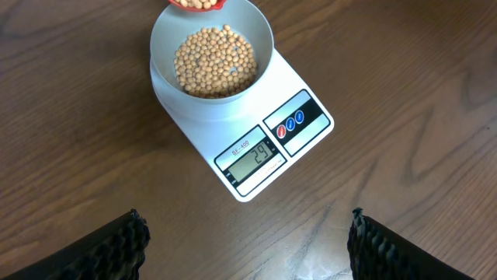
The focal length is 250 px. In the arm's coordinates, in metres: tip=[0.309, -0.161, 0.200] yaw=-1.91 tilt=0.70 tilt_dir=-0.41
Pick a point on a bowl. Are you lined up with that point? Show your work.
Bowl: pixel (260, 31)
Spot straight below the gripper: (238, 210)
Gap right in the image: about 0.017 m
Gap up in the image: about 0.183 m
Image right, in the arm's axes = (cos(yaw), sin(yaw)) = (cos(-1.91), sin(-1.91)) = (-0.333, -0.943)
Image up, in the arm's axes = (-sin(yaw), cos(yaw)) = (0.943, -0.333)
Move = gap right * image right + gap up * image up = 0.017 * (-0.333, -0.943) + 0.183 * (0.943, -0.333) = (0.167, -0.077) m
New position = tip + move = (0.309, -0.161) + (0.167, -0.077) = (0.476, -0.238) m
Distance to move = sqrt(0.167^2 + (-0.077)^2) = 0.184 m
Lined up (within 0.02 m)? 0.184 >= 0.02, so no
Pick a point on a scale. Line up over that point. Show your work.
Scale: pixel (311, 93)
Spot straight below the gripper: (238, 210)
Gap right in the image: about 0.086 m
Gap up in the image: about 0.142 m
Image right, in the arm's axes = (cos(yaw), sin(yaw)) = (cos(-1.91), sin(-1.91)) = (-0.333, -0.943)
Image up, in the arm's axes = (-sin(yaw), cos(yaw)) = (0.943, -0.333)
Move = gap right * image right + gap up * image up = 0.086 * (-0.333, -0.943) + 0.142 * (0.943, -0.333) = (0.105, -0.128) m
New position = tip + move = (0.309, -0.161) + (0.105, -0.128) = (0.414, -0.289) m
Distance to move = sqrt(0.105^2 + (-0.128)^2) = 0.166 m
Lined up to begin with (within 0.02 m)? 0.166 >= 0.02, so no
